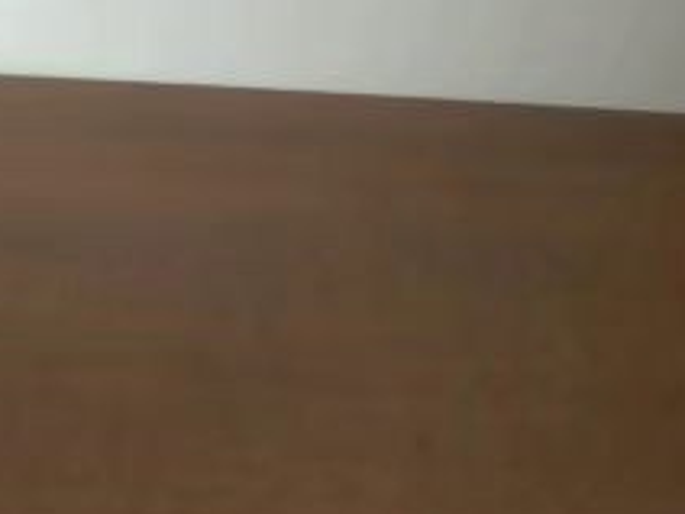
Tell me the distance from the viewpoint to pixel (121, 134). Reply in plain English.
The depth of pixel (121, 134) is 21.8 in.
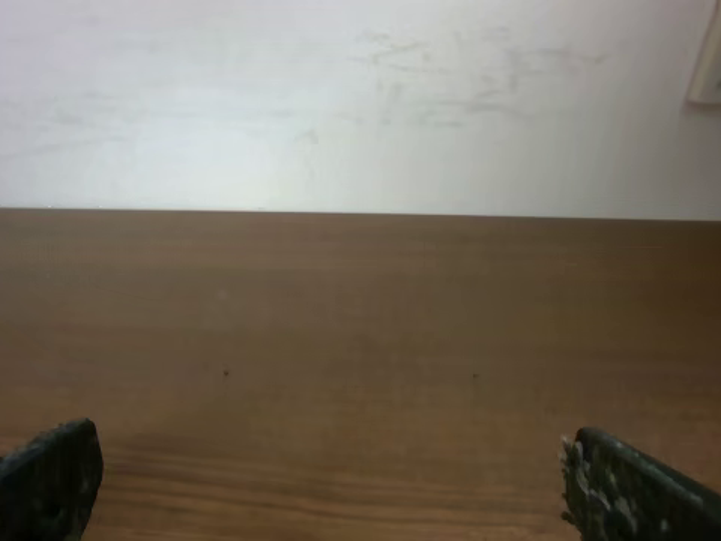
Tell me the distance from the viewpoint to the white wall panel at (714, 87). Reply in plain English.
The depth of the white wall panel at (714, 87) is 20.9 in.
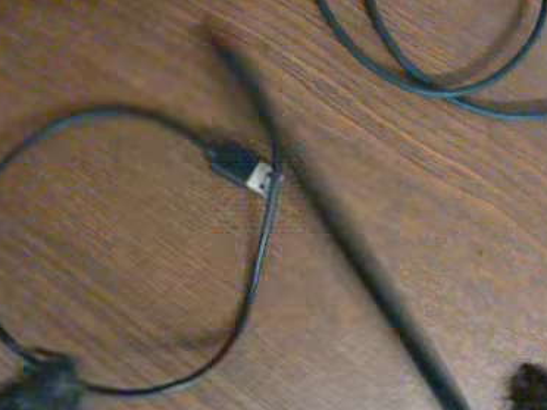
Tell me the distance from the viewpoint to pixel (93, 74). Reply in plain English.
The depth of pixel (93, 74) is 8.3 in.
